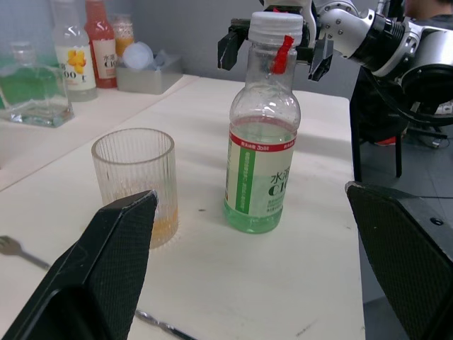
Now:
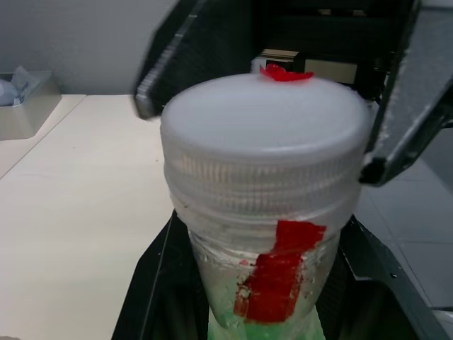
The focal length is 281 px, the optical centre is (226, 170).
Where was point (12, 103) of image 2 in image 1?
[155, 69]
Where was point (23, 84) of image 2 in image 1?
[161, 62]
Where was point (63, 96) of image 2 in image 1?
[184, 75]
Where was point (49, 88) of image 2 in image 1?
[176, 68]
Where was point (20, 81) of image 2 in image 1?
[159, 60]
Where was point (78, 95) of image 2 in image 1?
[194, 76]
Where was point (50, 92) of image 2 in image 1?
[176, 71]
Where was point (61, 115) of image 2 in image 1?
[181, 86]
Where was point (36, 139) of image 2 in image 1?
[163, 96]
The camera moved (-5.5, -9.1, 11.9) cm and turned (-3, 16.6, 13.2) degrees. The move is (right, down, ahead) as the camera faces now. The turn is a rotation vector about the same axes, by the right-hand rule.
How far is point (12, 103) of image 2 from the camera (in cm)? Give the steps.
In image 1: (155, 69)
Lens distortion: too large to triangulate
Depth by eye ≈ 41.3 cm
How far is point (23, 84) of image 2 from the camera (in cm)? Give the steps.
In image 1: (161, 62)
Lens distortion: small
Without the rotation = (161, 62) rotated by (3, -16.6, -13.2) degrees = (34, 60)
Parallax in y = 60 - 84 = -24 px
Pixels from centre = 60 - 170 = -110 px
Depth = (focal length · move down - pixels from centre · move ahead) / parallax = (281 · (-9.1) - (-110) · 11.9) / (-24) = (-2557.1 - (-1309)) / (-24) = -1248.1 / (-24) = 52.0 cm
